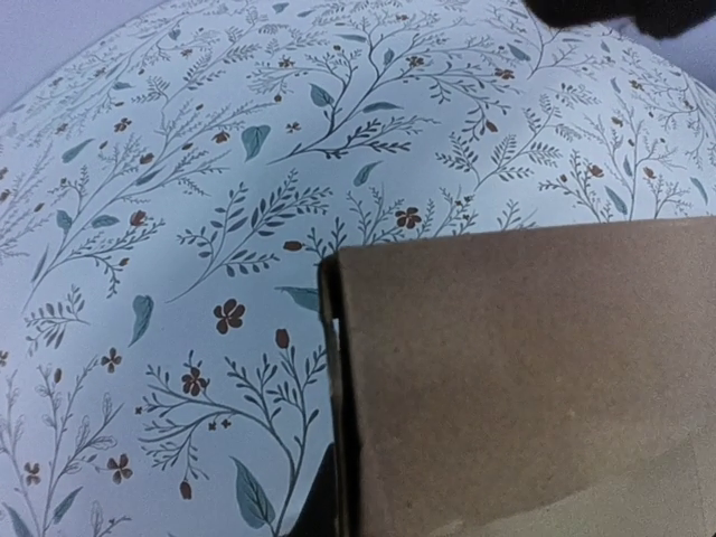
d(the surface at <301, 191>, the surface at <567, 94>) = 23.8 centimeters
the surface at <185, 303> compared to the surface at <567, 94>, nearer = The surface at <185, 303>
further back: the surface at <301, 191> or the surface at <129, 101> = The surface at <129, 101>
distance camera to the surface at <543, 208> = 20.4 centimeters
relative depth the surface at <443, 24> wrt the surface at <276, 469> = 17.9 centimeters
